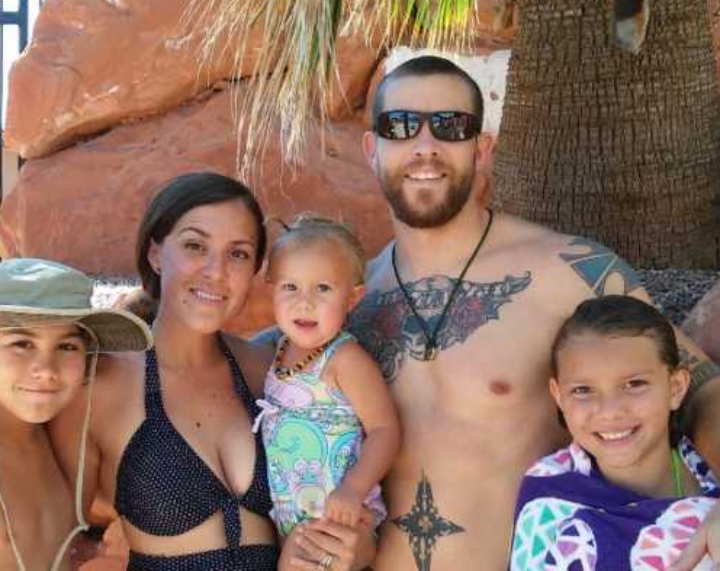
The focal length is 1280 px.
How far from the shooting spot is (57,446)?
118 inches

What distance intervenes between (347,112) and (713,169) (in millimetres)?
3085

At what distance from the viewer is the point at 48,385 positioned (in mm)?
2773

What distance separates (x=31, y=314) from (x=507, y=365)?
1.08 meters

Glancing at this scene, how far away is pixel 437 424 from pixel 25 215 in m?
4.70

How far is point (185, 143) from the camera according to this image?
7.15 m

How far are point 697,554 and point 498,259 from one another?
3.10 feet

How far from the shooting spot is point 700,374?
2.99 m

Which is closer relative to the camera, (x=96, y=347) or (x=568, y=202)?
(x=96, y=347)

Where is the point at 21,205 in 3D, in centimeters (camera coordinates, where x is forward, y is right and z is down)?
(720, -193, -46)

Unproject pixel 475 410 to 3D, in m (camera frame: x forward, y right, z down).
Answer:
(2.97, 0.27, 0.29)

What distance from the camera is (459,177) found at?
3.04 meters

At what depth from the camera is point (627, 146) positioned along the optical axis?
15.5 ft

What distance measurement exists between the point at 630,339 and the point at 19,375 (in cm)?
130

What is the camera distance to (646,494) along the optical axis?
2660mm

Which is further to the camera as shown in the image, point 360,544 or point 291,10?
point 291,10

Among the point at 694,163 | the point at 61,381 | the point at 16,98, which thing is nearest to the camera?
the point at 61,381

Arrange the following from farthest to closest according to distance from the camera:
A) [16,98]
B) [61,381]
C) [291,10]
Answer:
[16,98], [291,10], [61,381]

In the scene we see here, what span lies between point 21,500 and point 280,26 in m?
1.90

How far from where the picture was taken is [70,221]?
6.97 m

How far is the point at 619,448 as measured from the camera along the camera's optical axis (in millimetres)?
2594

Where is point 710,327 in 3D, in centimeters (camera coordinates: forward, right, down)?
(360, 96, 12)

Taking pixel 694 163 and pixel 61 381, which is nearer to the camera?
pixel 61 381
